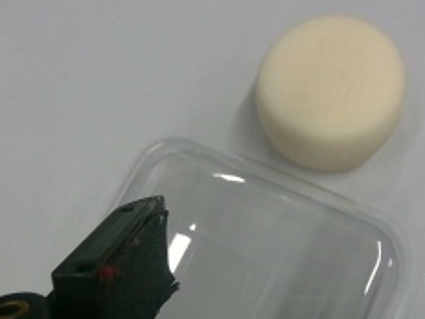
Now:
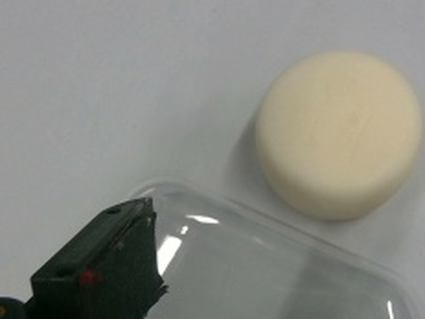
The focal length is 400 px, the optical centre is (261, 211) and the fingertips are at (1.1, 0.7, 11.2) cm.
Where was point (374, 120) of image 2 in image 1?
[361, 74]
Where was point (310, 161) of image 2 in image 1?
[303, 109]
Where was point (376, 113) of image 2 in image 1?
[363, 68]
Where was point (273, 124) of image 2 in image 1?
[271, 82]
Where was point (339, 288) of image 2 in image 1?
[331, 230]
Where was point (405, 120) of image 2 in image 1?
[389, 75]
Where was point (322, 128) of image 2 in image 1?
[315, 81]
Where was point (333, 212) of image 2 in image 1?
[327, 160]
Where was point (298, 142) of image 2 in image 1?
[294, 93]
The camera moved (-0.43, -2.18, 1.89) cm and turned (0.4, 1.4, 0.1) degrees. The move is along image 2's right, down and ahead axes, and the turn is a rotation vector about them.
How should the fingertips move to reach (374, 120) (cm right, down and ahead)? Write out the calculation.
Same point in image 1: (361, 74)
Lens distortion: small
Corrected for the turn = (361, 74) rotated by (-0.4, -1.4, -0.1) degrees = (350, 78)
Shift in y = 78 - 120 = -42 px
Pixels from centre = 78 - 211 = -133 px
Depth = (focal length * move down - pixels from centre * move ahead) / shift = (400 * (-2.18) - (-133) * 1.89) / (-42) = (-872 - (-251.37)) / (-42) = -620.63 / (-42) = 14.8 cm
Right of the camera = (x - centre x) * depth / focal length = (374 - 261) * 14.8 / 400 = 4.2 cm
Down from the camera = (y - centre y) * depth / focal length = (120 - 211) * 14.8 / 400 = -3.4 cm
From the fingertips = (right, down, depth) - fingertips = (4.2, -3.4, 14.8) - (1.1, 0.7, 11.2) = (3.1, -4.1, 3.6) cm
Is that point where the fingertips would close? no
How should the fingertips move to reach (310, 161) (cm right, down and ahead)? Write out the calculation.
Same point in image 1: (303, 109)
Lens distortion: small
Corrected for the turn = (303, 109) rotated by (-0.4, -1.4, -0.1) degrees = (293, 112)
Shift in y = 112 - 161 = -49 px
Pixels from centre = 112 - 211 = -99 px
Depth = (focal length * move down - pixels from centre * move ahead) / shift = (400 * (-2.18) - (-99) * 1.89) / (-49) = (-872 - (-187.11)) / (-49) = -684.89 / (-49) = 14.0 cm
Right of the camera = (x - centre x) * depth / focal length = (310 - 261) * 14.0 / 400 = 1.7 cm
Down from the camera = (y - centre y) * depth / focal length = (161 - 211) * 14.0 / 400 = -1.8 cm
From the fingertips = (right, down, depth) - fingertips = (1.7, -1.8, 14.0) - (1.1, 0.7, 11.2) = (0.6, -2.5, 2.8) cm
Is that point where the fingertips would close? no
